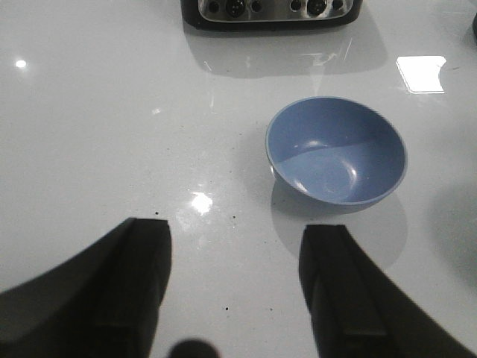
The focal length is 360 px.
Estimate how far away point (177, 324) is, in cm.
30.7
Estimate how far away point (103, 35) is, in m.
0.549
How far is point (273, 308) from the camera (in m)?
0.315
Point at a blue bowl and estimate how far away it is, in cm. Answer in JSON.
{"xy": [332, 148], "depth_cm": 41.3}
